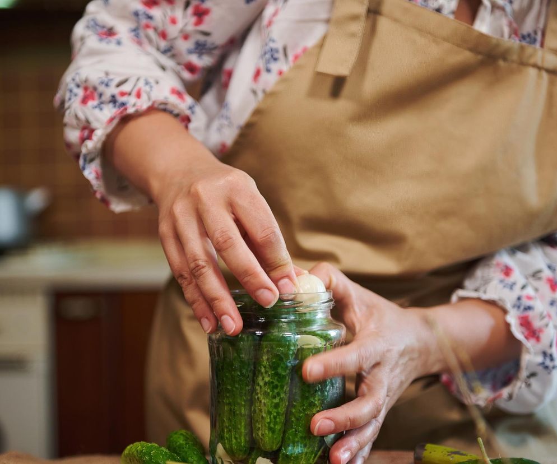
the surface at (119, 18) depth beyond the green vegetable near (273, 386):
20.7 cm
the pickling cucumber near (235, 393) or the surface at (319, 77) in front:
the pickling cucumber near (235, 393)
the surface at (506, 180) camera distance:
82.9 cm
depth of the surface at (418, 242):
82.8 cm
